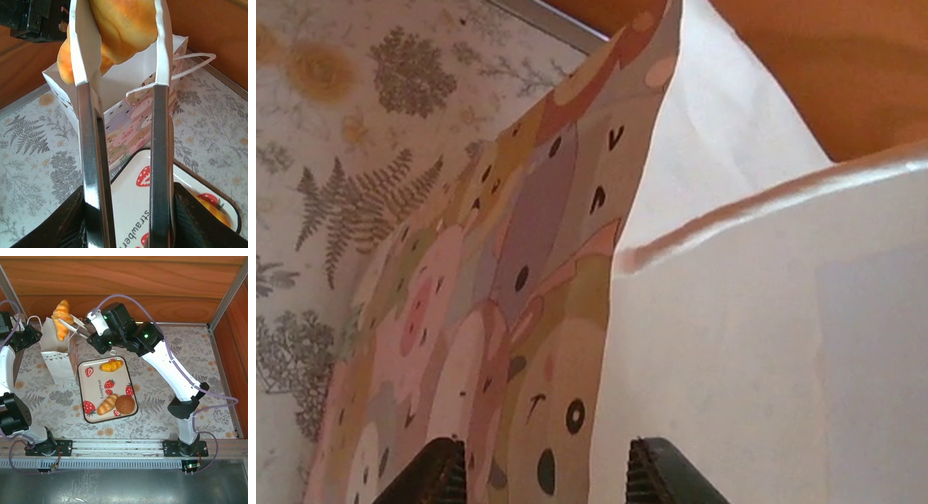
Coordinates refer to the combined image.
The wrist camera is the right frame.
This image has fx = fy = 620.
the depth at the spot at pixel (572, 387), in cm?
10.0

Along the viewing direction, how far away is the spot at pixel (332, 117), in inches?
14.0

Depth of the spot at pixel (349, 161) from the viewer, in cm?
35.5

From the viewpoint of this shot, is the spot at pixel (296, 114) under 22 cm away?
No.

